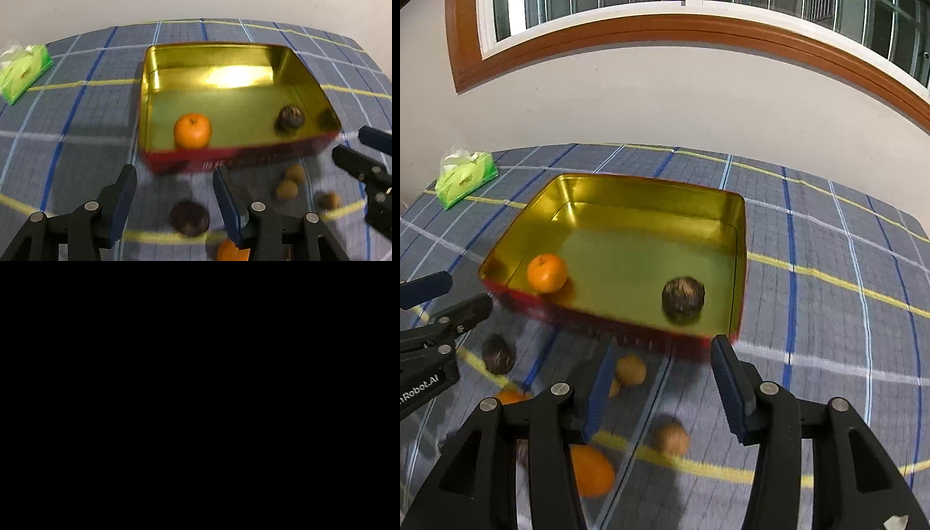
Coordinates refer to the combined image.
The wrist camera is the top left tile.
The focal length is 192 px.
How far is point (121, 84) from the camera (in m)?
0.295
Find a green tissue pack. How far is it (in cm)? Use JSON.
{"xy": [21, 70], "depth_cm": 28.3}
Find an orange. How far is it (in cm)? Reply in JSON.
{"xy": [192, 130], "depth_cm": 19.5}
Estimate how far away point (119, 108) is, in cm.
26.4
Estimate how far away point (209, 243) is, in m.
0.153
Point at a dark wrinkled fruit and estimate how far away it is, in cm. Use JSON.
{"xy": [290, 119], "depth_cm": 21.1}
